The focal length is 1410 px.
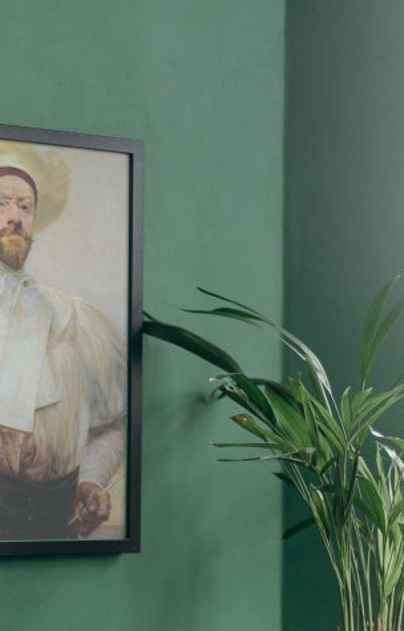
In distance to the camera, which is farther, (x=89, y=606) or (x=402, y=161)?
(x=402, y=161)

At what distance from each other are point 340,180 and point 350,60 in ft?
0.75

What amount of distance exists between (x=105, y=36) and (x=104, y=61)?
0.14 ft

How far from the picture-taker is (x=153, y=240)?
2.44 metres

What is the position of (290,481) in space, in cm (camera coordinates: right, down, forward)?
(14, 27, 231)

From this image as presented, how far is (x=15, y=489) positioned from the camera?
2.19 metres

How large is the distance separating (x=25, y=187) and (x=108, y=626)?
0.73 m

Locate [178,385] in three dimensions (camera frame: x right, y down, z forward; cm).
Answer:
(-4, 12, 244)

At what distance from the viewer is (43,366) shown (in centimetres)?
223

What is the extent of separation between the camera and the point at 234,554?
2511 millimetres

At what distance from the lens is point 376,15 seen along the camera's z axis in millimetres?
2742

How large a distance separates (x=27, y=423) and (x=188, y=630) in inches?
19.6

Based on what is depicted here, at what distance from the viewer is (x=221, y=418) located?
2.50 metres

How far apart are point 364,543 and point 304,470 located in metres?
0.38

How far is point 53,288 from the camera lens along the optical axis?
226 cm

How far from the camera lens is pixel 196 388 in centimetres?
246

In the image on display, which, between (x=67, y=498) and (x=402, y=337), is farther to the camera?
(x=402, y=337)

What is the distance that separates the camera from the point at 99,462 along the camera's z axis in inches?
90.2

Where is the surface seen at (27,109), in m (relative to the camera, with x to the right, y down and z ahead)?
(-0.28, -0.33, 2.28)

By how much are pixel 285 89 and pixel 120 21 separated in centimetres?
41
